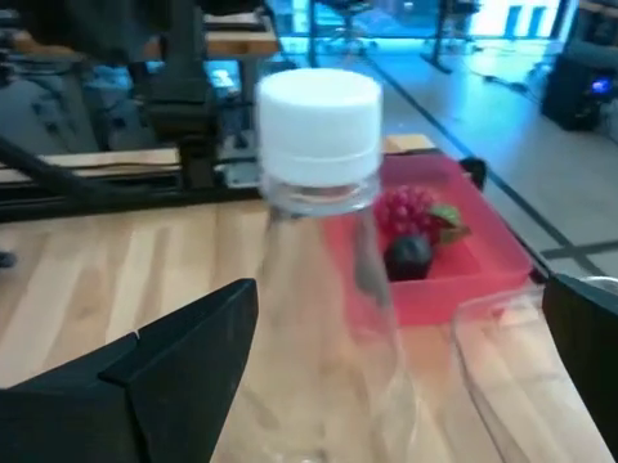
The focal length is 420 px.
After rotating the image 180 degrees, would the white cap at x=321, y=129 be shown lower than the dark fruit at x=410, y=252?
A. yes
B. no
A.
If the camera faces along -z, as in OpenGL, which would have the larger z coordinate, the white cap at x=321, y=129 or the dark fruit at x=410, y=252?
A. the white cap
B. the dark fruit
A.
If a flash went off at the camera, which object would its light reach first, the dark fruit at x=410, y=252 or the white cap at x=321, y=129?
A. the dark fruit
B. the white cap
B.
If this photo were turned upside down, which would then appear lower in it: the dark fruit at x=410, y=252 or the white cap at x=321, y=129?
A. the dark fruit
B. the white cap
B.
